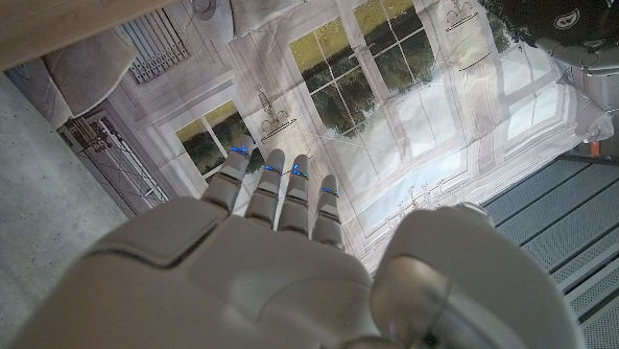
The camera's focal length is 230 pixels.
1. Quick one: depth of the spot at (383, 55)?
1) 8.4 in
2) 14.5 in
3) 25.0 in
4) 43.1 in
3
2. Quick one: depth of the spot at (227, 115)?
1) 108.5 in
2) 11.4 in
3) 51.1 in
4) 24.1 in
4
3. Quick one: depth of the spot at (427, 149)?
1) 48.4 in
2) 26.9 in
2
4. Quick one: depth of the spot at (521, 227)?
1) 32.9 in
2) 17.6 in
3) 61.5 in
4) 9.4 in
3
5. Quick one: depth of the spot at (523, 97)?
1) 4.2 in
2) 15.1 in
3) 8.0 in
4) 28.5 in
4
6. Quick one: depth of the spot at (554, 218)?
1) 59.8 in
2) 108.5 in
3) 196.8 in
1
